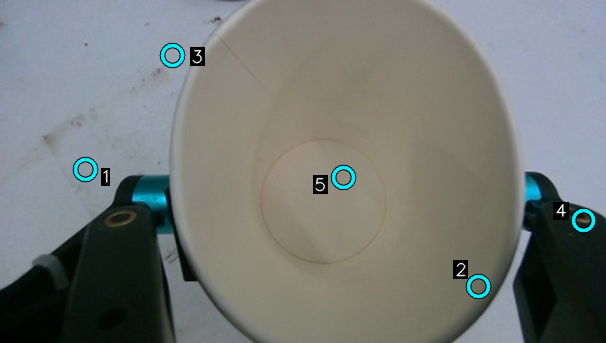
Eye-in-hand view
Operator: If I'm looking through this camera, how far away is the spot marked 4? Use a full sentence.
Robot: In this image, the depth of the spot marked 4 is roughly 2.5 in.
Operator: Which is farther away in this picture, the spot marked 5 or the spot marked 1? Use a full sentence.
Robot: Of the spot marked 5 and the spot marked 1, the more distant from the viewpoint is the spot marked 1.
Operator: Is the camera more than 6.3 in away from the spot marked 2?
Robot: No.
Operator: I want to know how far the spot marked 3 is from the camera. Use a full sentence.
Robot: Seen from the camera, the spot marked 3 lies at a depth of 7.3 in.
